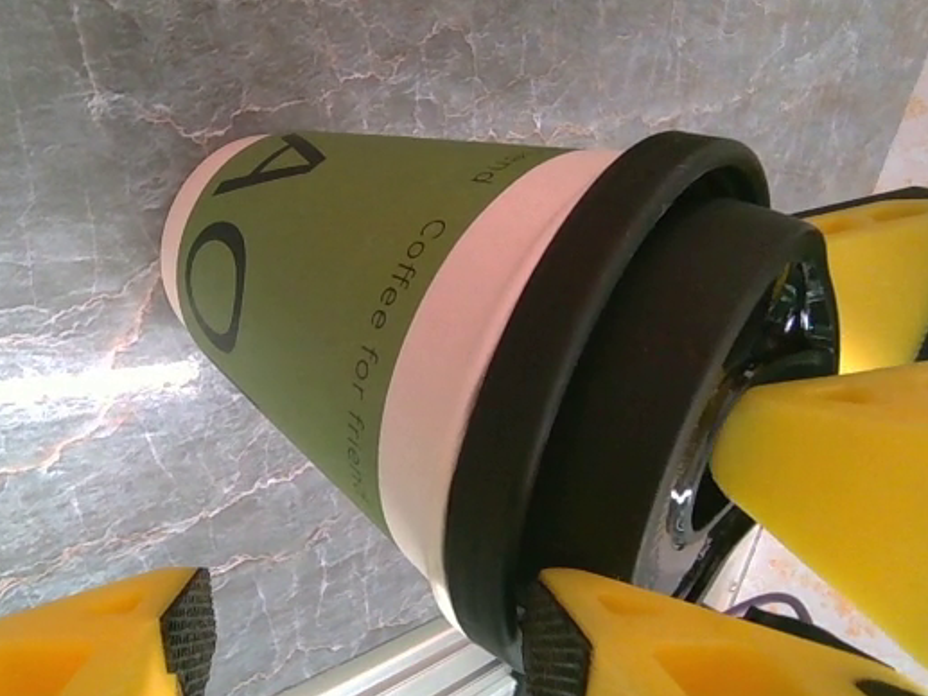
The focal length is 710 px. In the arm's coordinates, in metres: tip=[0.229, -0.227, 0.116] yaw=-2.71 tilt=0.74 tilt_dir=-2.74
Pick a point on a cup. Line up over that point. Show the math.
Cup: pixel (334, 304)
Spot straight below the gripper: (62, 340)
Gap right in the picture ~ 0.017 m
Gap up in the picture ~ 0.028 m
Picture right, in the arm's axes = (cos(yaw), sin(yaw)) = (cos(-2.71), sin(-2.71)) = (-0.908, -0.418)
Picture up, in the arm's axes = (-sin(yaw), cos(yaw)) = (0.418, -0.908)
Move = gap right * picture right + gap up * picture up = 0.017 * (-0.908, -0.418) + 0.028 * (0.418, -0.908) = (-0.004, -0.033) m
Goal = tip + move = (0.229, -0.227) + (-0.004, -0.033) = (0.225, -0.260) m
Distance to move = sqrt((-0.004)**2 + (-0.033)**2) = 0.033 m
Already lined up (within 0.02 m)? 0.033 >= 0.02, so no
